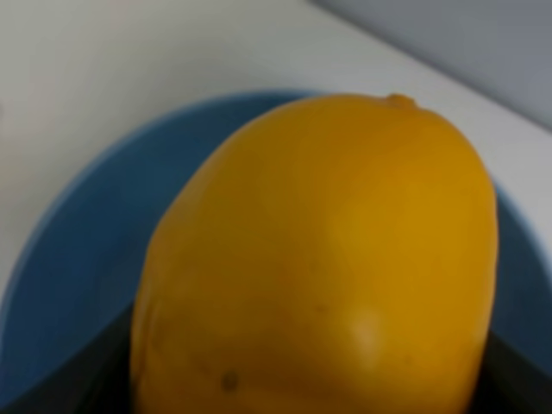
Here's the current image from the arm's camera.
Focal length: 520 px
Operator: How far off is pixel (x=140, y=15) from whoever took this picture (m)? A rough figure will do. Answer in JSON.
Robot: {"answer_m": 0.33}
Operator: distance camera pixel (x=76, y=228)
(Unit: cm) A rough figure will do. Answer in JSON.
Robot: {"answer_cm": 21}
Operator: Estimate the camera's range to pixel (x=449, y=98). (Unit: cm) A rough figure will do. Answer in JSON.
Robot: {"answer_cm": 32}
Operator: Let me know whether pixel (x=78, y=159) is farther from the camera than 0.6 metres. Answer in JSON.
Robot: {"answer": false}
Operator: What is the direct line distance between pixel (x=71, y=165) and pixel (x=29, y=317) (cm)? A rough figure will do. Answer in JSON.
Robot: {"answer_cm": 12}
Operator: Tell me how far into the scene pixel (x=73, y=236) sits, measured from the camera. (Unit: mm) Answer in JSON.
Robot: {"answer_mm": 212}
